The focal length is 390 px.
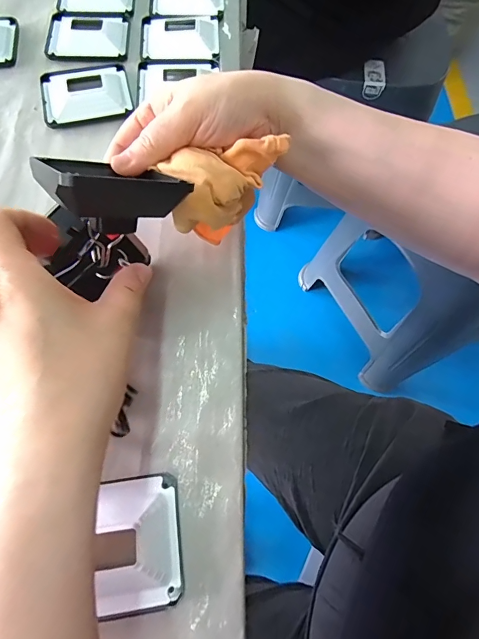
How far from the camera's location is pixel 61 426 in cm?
14.7

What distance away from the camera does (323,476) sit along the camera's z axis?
1.433 feet

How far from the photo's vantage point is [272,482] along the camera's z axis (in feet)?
1.579

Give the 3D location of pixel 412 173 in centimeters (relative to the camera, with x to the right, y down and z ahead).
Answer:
(11.4, -9.7, 25.3)

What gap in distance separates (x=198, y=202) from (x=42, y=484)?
0.501 feet

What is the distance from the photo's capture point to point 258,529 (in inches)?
34.52

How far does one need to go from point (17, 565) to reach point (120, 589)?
12.0cm

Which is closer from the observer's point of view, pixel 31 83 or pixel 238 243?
pixel 238 243

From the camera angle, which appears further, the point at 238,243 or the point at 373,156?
the point at 238,243

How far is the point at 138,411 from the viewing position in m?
0.270

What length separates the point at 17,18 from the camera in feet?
1.265

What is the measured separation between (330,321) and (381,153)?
889 millimetres

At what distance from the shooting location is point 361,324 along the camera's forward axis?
3.115 feet

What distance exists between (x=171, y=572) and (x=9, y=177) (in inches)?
12.56

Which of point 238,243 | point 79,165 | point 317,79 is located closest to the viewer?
point 79,165

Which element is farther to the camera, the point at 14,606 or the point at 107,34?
the point at 107,34

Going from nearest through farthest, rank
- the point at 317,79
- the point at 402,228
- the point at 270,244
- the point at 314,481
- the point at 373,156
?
the point at 373,156
the point at 402,228
the point at 314,481
the point at 317,79
the point at 270,244

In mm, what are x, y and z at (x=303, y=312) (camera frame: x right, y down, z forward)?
(181, -24, 1116)

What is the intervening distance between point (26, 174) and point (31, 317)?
0.758 feet

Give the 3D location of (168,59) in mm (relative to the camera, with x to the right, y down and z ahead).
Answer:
(-70, -259, 369)

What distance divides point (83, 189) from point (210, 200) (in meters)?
0.074

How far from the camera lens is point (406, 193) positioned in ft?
0.852

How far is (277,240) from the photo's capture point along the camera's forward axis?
108.6 centimetres
